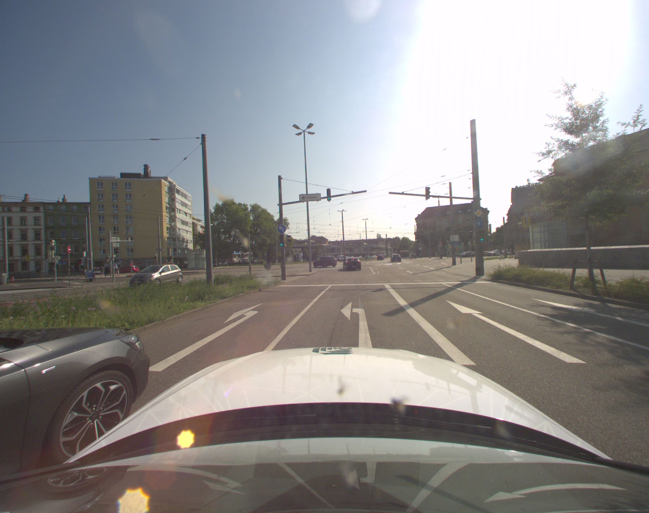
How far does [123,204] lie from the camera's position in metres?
59.6

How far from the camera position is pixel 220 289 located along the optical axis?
9.06 meters

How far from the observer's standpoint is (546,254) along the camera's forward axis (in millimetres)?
19493

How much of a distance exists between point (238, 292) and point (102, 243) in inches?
2789

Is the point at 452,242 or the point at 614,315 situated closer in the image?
the point at 614,315

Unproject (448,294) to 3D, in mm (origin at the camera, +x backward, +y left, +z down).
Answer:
(-9300, -4577, 1510)

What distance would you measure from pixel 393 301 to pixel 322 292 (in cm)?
345

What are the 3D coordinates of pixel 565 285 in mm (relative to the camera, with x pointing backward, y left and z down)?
(-9887, -9639, 1205)

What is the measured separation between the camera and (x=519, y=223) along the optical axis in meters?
25.5

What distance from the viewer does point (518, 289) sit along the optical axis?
33.8ft

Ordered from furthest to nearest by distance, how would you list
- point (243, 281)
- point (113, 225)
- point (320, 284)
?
point (113, 225) → point (320, 284) → point (243, 281)

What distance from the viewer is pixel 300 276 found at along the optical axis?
20.1 m

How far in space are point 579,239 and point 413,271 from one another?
1810cm

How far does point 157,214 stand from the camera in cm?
6091

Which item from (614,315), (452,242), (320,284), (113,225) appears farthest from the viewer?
(113,225)

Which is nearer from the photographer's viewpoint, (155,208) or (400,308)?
(400,308)

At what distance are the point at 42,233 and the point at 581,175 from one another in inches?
3521

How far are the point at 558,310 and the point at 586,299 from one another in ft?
9.02

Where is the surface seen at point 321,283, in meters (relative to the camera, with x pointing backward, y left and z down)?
(-14.41, 0.46, 1.65)

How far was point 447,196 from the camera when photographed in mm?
17032

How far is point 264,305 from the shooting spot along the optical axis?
7.79 metres

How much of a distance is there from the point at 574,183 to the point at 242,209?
80676 millimetres

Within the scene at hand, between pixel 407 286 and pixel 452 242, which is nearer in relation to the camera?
pixel 407 286
